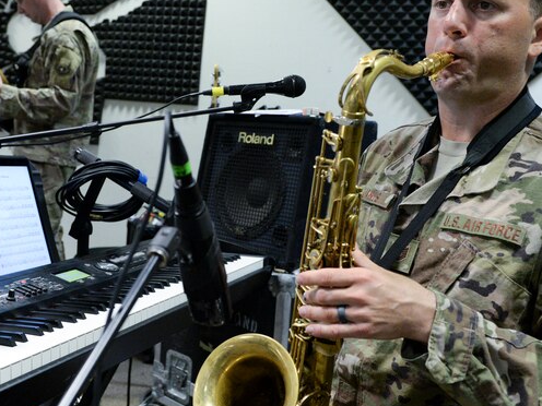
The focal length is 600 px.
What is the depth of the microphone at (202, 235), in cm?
80.9
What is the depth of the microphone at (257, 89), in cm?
155.7
